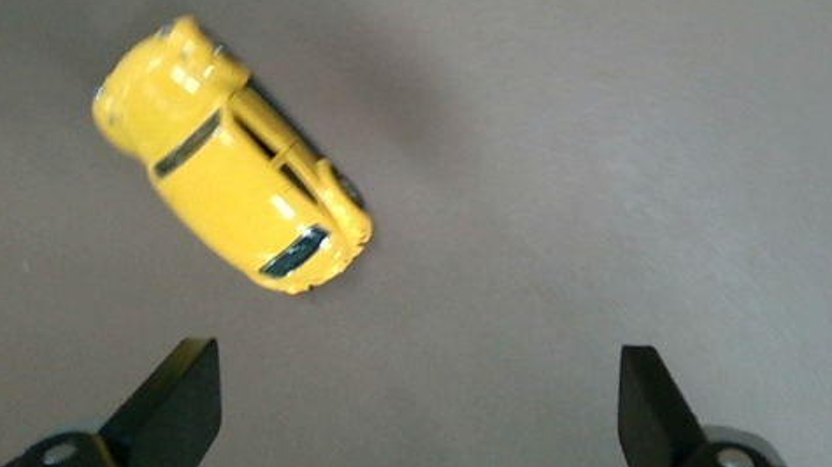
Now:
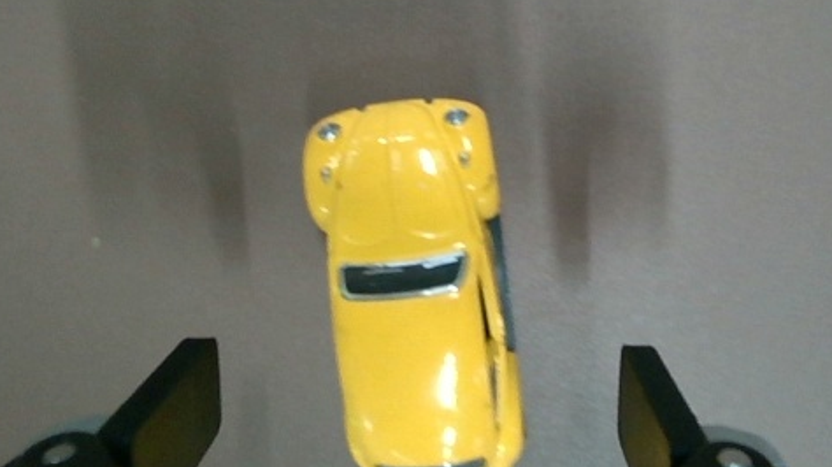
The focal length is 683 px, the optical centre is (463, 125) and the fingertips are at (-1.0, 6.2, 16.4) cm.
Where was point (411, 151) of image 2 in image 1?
[156, 72]
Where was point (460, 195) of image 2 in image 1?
[206, 81]
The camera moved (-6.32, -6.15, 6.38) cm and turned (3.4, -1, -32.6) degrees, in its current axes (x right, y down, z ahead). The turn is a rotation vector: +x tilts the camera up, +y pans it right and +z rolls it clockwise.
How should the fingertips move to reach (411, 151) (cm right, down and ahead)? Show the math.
Same point in image 1: (156, 72)
Lens distortion: small
With the camera's turn undone = (156, 72) rotated by (-3.4, 1, 32.6) degrees = (237, -40)
Disparity in y = -40 - 151 = -191 px
Pixels from centre = -40 - 125 = -165 px
Depth = (focal length * move down - pixels from centre * move ahead) / disparity = (683 * (-6.15) - (-165) * 6.38) / (-191) = (-4200.45 - (-1052.7)) / (-191) = -3147.75 / (-191) = 16.5 cm
Right of the camera = (x - centre x) * depth / focal length = (411 - 463) * 16.5 / 683 = -1.3 cm
Down from the camera = (y - centre y) * depth / focal length = (151 - 125) * 16.5 / 683 = 0.6 cm
From the fingertips = (right, down, depth) - fingertips = (-1.3, 0.6, 16.5) - (-1.0, 6.2, 16.4) = (-0.3, -5.6, 0.1) cm
Between the fingers? no
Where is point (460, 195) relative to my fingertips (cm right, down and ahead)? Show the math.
Same point in image 1: (206, 81)
Lens distortion: small
With the camera's turn undone = (206, 81) rotated by (-3.4, 1, 32.6) degrees = (273, -7)
Disparity in y = -7 - 195 = -202 px
Pixels from centre = -7 - 125 = -132 px
Depth = (focal length * move down - pixels from centre * move ahead) / disparity = (683 * (-6.15) - (-132) * 6.38) / (-202) = (-4200.45 - (-842.16)) / (-202) = -3358.29 / (-202) = 16.6 cm
Right of the camera = (x - centre x) * depth / focal length = (460 - 463) * 16.6 / 683 = -0.1 cm
Down from the camera = (y - centre y) * depth / focal length = (195 - 125) * 16.6 / 683 = 1.7 cm
From the fingertips = (right, down, depth) - fingertips = (-0.1, 1.7, 16.6) - (-1.0, 6.2, 16.4) = (0.9, -4.5, 0.2) cm
Between the fingers? no
